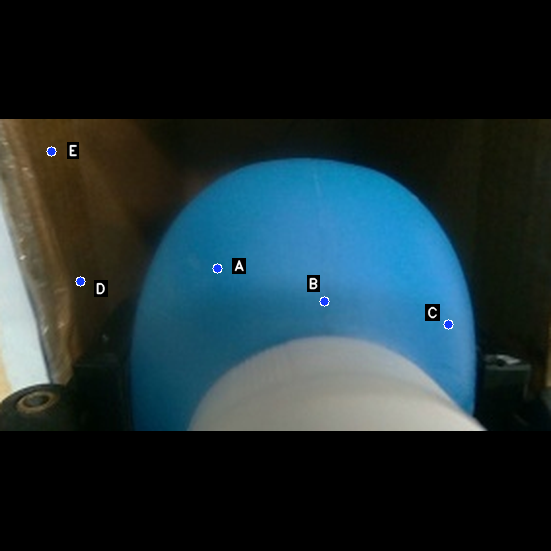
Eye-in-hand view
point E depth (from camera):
3 in
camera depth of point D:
3 in
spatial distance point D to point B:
2 in
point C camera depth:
3 in
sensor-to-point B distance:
3 in
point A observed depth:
3 in
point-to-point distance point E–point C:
3 in
